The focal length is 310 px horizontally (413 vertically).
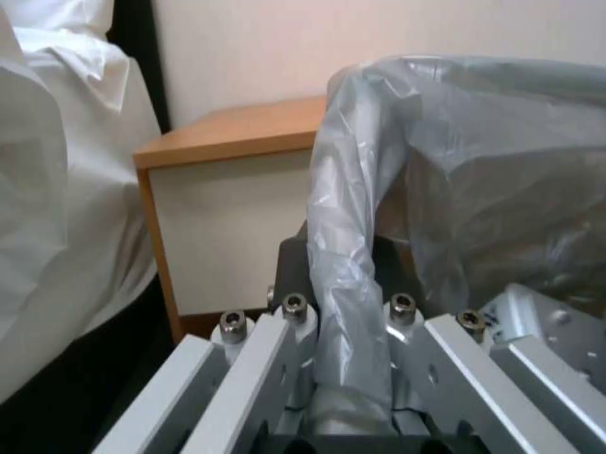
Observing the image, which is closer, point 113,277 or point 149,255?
point 113,277

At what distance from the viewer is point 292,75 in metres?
0.622

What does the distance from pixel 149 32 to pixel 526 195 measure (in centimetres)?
64.8

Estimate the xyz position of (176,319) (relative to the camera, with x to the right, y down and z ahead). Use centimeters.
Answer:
(-16.3, 8.9, 39.6)

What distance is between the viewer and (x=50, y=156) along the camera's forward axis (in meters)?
0.203

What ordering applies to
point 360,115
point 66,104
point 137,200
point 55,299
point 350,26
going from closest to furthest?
point 360,115 → point 55,299 → point 66,104 → point 137,200 → point 350,26

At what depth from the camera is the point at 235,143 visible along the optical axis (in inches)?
12.29

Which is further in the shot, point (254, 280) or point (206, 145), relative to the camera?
point (254, 280)

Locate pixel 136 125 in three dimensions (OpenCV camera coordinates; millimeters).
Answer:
(-257, -116, 471)

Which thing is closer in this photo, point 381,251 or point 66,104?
point 381,251

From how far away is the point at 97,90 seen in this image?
387 millimetres

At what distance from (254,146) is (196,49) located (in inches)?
15.59

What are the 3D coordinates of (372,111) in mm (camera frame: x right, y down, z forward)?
(25, -32, 115)

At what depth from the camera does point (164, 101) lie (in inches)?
24.59

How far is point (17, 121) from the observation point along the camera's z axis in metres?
0.184

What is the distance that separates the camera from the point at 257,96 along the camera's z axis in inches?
24.94

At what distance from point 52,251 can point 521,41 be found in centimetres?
76.3

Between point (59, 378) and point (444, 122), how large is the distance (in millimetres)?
386

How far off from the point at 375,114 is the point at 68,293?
1.097 ft

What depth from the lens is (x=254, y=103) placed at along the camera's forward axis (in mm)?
638

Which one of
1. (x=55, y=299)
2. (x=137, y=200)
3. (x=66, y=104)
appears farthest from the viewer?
(x=137, y=200)

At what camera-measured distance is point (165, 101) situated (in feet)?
2.062

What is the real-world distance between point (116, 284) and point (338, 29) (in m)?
0.502
